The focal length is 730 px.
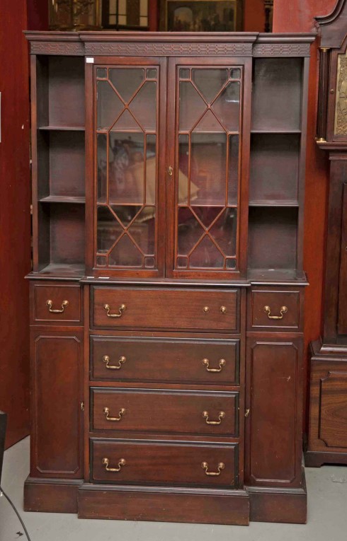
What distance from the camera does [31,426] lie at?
3.33 meters

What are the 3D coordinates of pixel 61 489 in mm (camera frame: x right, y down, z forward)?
(-508, 994, 3325)

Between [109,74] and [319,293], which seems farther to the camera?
[319,293]

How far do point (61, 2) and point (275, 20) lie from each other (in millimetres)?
1757

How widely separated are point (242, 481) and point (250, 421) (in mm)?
274

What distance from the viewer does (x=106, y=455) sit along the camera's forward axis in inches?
130

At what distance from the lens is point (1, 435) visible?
2.00 meters

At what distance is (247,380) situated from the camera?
10.7ft

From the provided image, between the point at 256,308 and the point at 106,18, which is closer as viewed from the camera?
the point at 256,308

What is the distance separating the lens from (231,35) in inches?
119

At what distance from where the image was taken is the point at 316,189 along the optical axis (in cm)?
373

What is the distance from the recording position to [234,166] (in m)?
3.18

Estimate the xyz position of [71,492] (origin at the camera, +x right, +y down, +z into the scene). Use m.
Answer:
(-0.46, 1.01, 3.32)

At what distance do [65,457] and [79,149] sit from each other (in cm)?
142

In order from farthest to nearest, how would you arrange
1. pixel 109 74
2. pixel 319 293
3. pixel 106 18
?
pixel 106 18, pixel 319 293, pixel 109 74

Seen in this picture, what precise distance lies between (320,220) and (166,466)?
4.76 ft

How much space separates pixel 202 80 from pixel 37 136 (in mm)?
762

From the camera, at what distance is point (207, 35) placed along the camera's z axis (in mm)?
3039

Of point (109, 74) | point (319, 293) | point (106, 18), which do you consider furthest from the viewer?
point (106, 18)

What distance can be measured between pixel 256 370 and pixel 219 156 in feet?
3.13

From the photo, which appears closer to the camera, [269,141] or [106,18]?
[269,141]

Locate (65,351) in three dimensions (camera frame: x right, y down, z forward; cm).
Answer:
(-48, 36, 328)

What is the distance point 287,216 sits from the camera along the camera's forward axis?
345 centimetres
